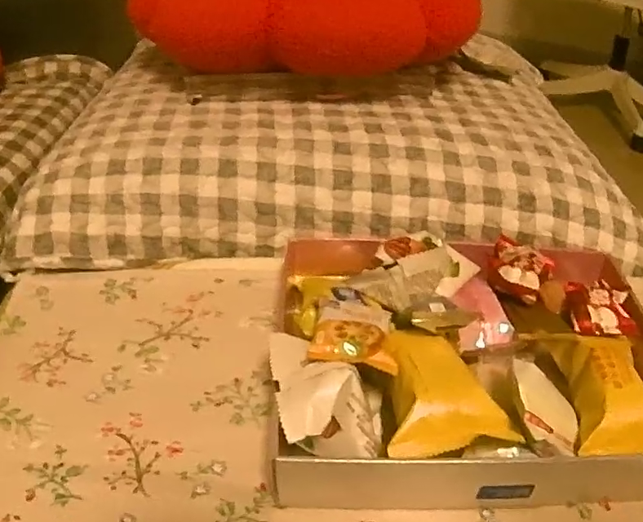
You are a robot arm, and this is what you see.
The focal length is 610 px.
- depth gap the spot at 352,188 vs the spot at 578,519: 18 cm
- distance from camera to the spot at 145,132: 52 cm
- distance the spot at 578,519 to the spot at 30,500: 32 cm
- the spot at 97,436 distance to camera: 34 cm
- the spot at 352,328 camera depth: 34 cm
